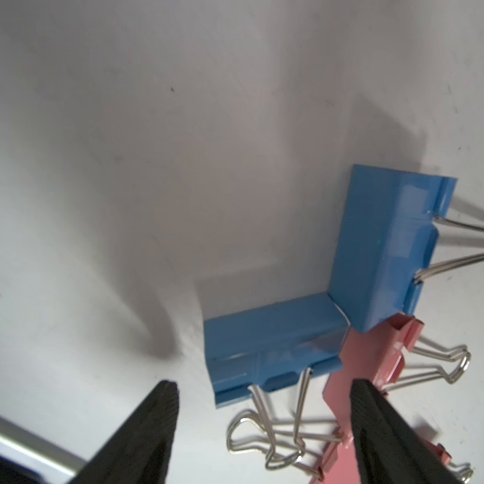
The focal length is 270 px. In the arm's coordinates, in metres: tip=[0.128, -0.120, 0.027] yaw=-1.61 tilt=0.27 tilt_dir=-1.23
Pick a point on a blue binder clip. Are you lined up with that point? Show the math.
Blue binder clip: at (397, 202)
Spot straight below the gripper: (261, 376)
Offset right in the image ≈ 0.041 m
Offset up in the image ≈ 0.061 m
Image right, in the arm's axes = (cos(yaw), sin(yaw)) = (cos(-1.61), sin(-1.61)) = (-0.039, -0.999)
Image up, in the arm's axes = (-sin(yaw), cos(yaw)) = (0.999, -0.039)
Move = offset right × image right + offset up × image up = 0.041 × (-0.039, -0.999) + 0.061 × (0.999, -0.039) = (0.059, -0.043) m
New position = tip + move = (0.128, -0.120) + (0.059, -0.043) = (0.187, -0.163) m
Distance to move = √(0.059² + (-0.043)²) = 0.073 m
Lined up (within 0.02 m)? 0.073 ≥ 0.02, so no
